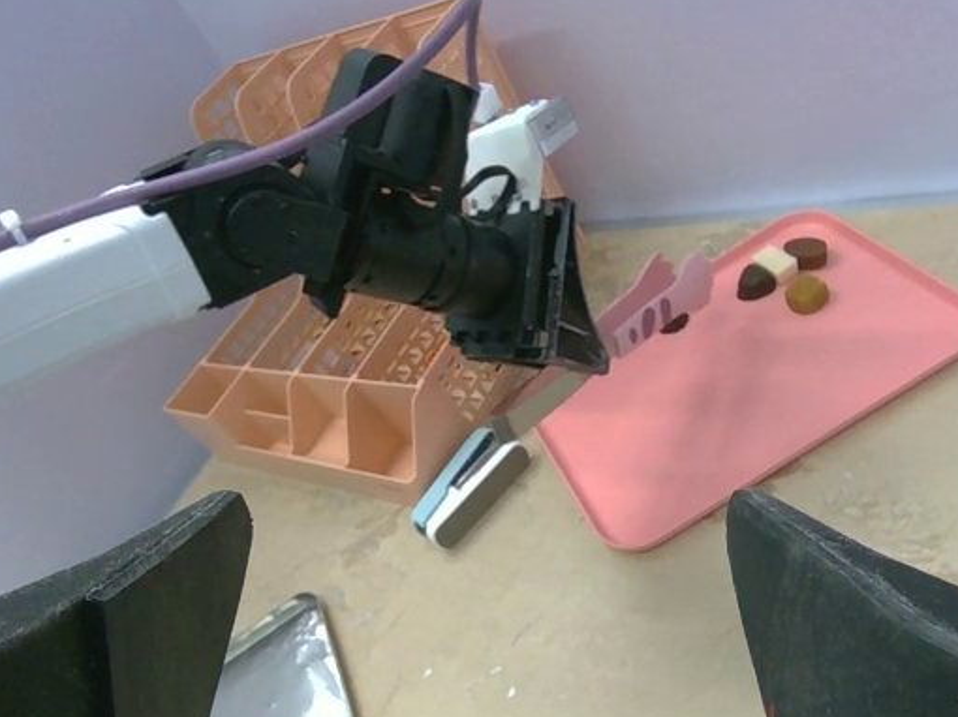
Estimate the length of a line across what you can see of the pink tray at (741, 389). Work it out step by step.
Physical span ≈ 30.6 cm
Opposite edges: (564, 477), (909, 263)
Apparent span = √((909 − 564)² + (477 − 263)²) = 406 px
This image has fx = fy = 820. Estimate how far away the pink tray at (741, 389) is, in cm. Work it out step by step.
Depth = focal length × physical span ÷ apparent span = 820 × 30.6 ÷ 406 = 61.8 cm
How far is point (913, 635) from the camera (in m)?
0.084
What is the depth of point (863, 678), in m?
0.095
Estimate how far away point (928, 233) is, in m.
0.629
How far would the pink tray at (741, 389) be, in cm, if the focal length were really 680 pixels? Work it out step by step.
Depth = focal length × physical span ÷ apparent span = 680 × 30.6 ÷ 406 = 51.3 cm
